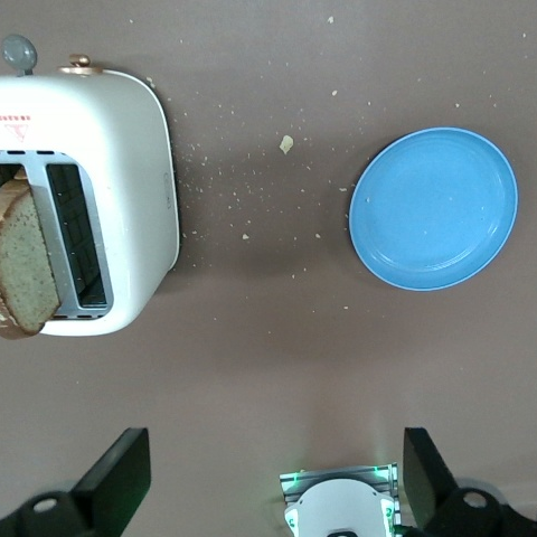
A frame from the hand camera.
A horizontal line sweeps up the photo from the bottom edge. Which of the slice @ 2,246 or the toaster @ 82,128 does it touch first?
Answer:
The slice
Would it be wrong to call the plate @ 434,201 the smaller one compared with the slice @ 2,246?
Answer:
Yes
